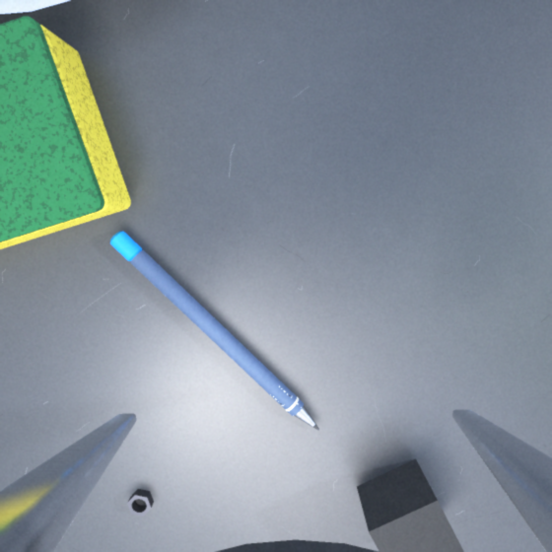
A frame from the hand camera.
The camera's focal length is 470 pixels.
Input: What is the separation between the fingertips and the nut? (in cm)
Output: about 11.3 centimetres
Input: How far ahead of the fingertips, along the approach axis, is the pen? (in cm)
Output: about 4.8 centimetres
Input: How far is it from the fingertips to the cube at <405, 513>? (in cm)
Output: about 7.6 centimetres
